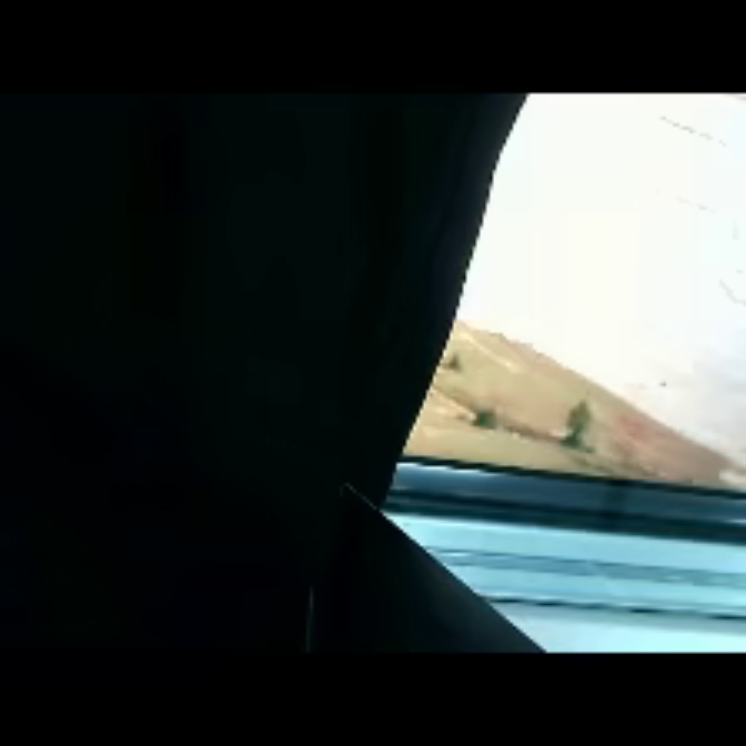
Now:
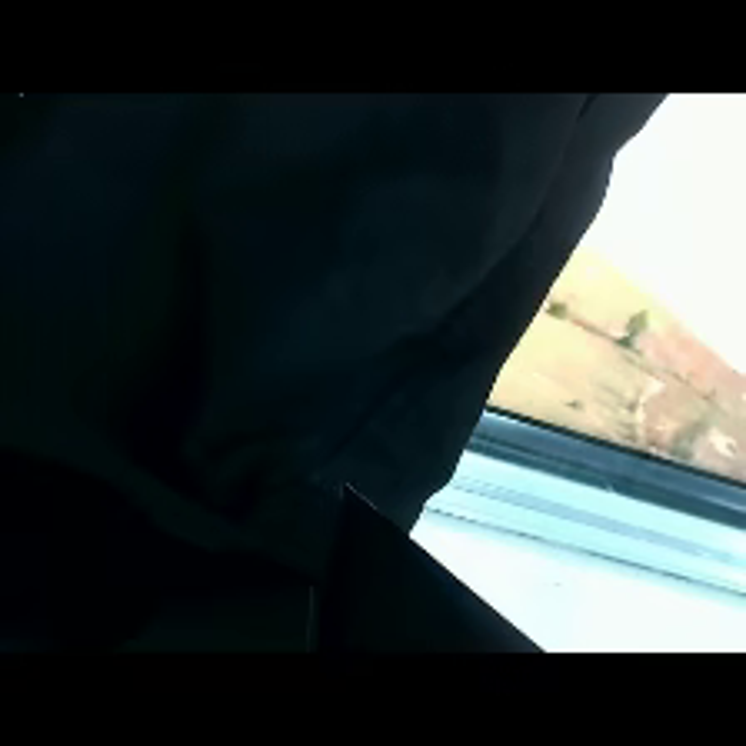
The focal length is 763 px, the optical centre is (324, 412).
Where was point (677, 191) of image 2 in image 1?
[528, 178]
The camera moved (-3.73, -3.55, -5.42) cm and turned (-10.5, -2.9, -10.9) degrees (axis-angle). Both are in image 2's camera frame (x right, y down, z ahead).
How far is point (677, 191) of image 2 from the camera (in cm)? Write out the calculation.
In image 1: (528, 178)
Lens distortion: small
Without the rotation = (528, 178) rotated by (10.5, 2.9, 10.9) degrees = (645, 62)
Disparity in y = 62 − 191 = -129 px
Pixels from centre = 62 − 412 = -350 px
Depth = (focal length × move down − pixels from centre × move ahead) / disparity = (763 × (-3.55) − (-350) × (-5.42)) / (-129) = (-2708.65 − 1897) / (-129) = -4605.65 / (-129) = 35.7 cm
